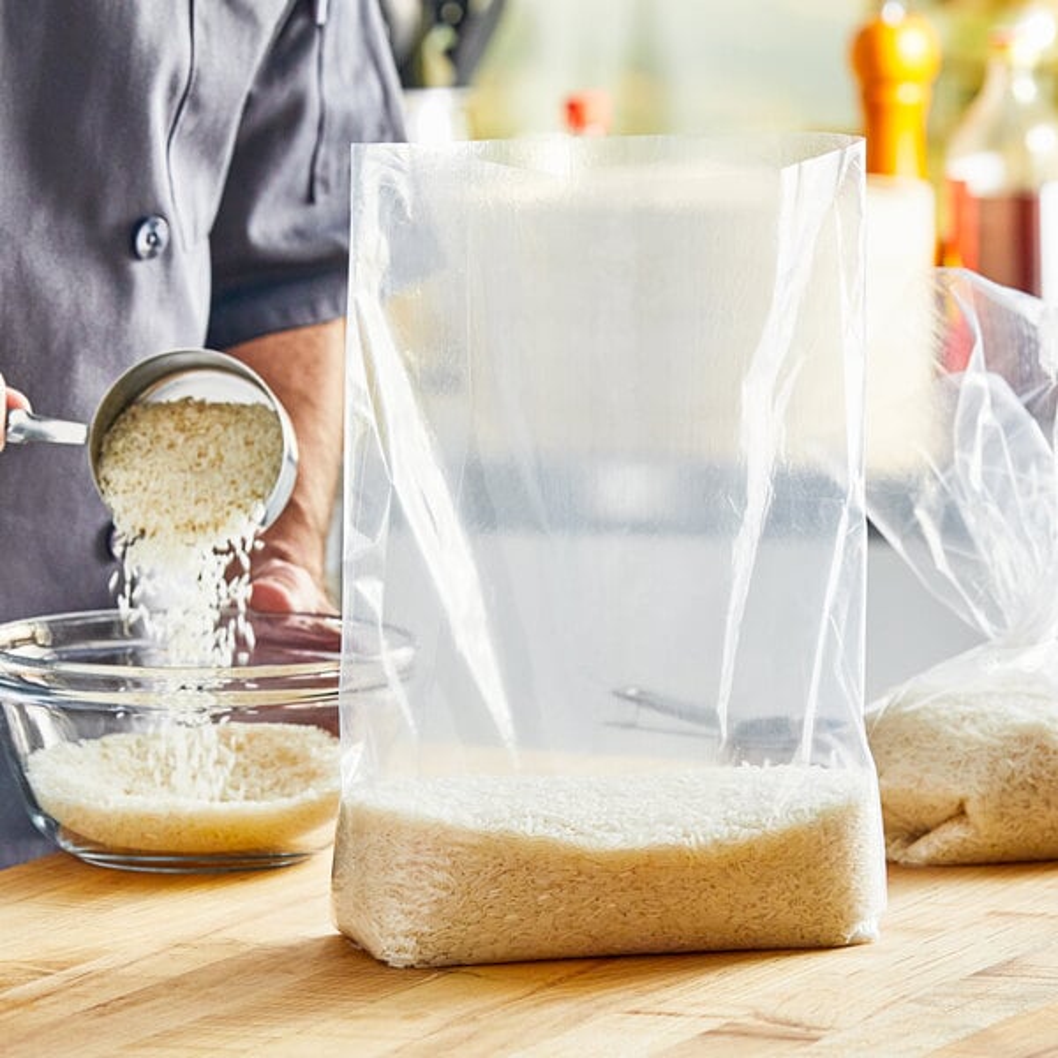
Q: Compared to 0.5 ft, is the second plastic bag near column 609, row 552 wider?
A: Yep.
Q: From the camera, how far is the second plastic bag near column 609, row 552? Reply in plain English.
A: 4 ft, roughly.
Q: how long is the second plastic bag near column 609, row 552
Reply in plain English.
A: Around 1 ft long.
